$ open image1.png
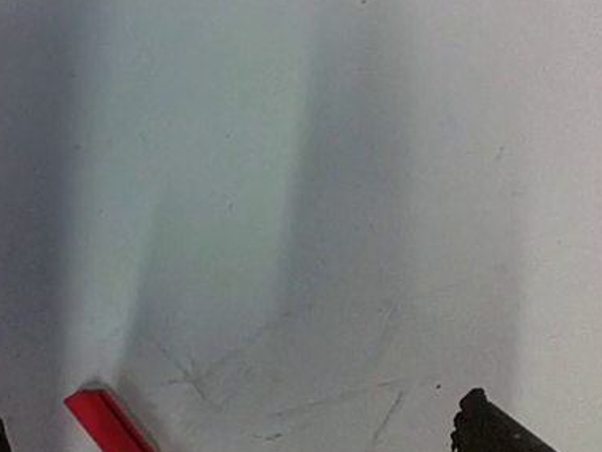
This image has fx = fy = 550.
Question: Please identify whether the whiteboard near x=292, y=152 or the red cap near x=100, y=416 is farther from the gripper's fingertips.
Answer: the whiteboard

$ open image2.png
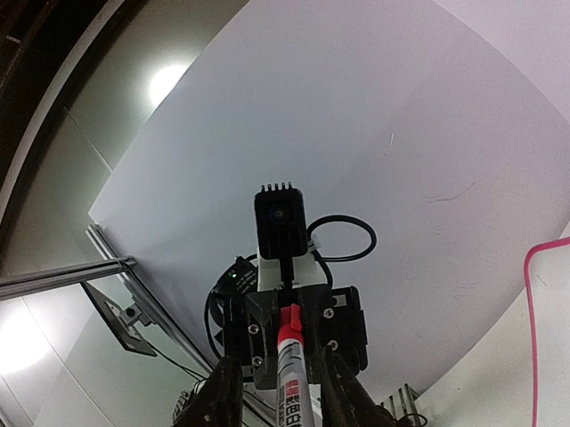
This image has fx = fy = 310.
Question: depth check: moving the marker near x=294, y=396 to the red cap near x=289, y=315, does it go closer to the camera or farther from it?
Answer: farther

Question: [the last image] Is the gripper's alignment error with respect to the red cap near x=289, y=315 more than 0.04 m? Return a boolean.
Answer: false

